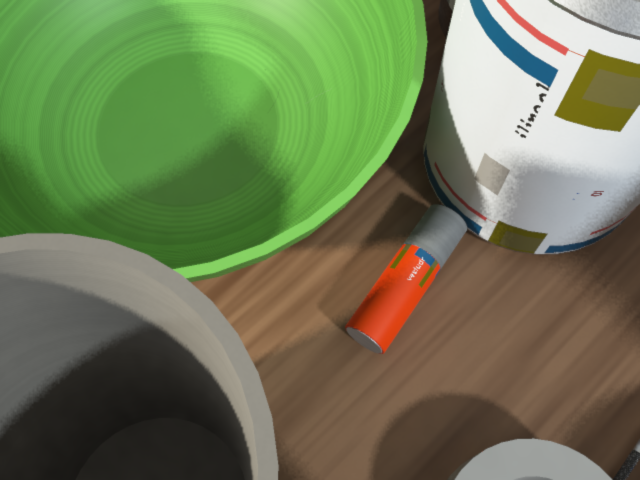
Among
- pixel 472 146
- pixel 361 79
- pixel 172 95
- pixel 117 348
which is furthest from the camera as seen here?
pixel 172 95

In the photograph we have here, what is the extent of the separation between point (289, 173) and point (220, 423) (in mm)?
91

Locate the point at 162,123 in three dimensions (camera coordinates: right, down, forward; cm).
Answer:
(-5.6, -4.2, 24.1)

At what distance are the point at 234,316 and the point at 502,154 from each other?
0.317 feet

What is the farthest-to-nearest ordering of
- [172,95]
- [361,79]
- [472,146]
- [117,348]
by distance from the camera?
[172,95]
[361,79]
[472,146]
[117,348]

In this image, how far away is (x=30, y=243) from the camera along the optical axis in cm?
11.5

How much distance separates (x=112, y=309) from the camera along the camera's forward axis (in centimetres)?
13.4

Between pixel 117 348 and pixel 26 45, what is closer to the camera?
pixel 117 348

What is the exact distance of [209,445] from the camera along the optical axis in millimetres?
196

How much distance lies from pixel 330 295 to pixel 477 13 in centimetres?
10.0

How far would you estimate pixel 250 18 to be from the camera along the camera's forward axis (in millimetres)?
252

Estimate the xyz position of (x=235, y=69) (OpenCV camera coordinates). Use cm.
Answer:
(-3.1, -6.3, 25.0)

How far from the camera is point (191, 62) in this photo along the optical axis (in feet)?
0.827

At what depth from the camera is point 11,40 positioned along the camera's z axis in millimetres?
231

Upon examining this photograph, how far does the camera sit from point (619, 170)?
0.168 meters

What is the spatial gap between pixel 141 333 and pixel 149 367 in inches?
0.88

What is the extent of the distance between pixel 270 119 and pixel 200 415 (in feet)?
0.354

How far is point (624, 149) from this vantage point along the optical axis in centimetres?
15.9

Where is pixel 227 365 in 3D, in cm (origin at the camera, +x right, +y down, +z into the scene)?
(-1.5, 2.1, 11.3)

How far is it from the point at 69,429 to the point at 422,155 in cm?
14.3

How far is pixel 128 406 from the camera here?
0.187 metres

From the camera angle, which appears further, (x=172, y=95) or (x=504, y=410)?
(x=172, y=95)

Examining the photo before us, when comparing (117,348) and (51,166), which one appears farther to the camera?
(51,166)
